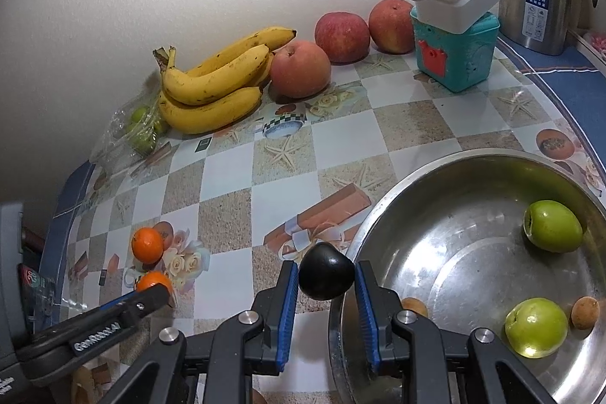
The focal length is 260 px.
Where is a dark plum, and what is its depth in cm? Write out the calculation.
Position in the image: (326, 277)
Edges: (302, 256), (345, 292)
Apparent size = √((345 − 302)² + (292 − 256)²) = 56 px
True size ≈ 2.7 cm
Depth = focal length × true size / apparent size = 260 × 2.7 / 56 = 12.5 cm
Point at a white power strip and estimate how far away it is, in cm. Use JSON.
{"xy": [458, 6], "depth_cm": 14.5}
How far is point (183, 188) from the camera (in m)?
0.280
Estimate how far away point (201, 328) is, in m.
0.194
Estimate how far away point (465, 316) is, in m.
0.149
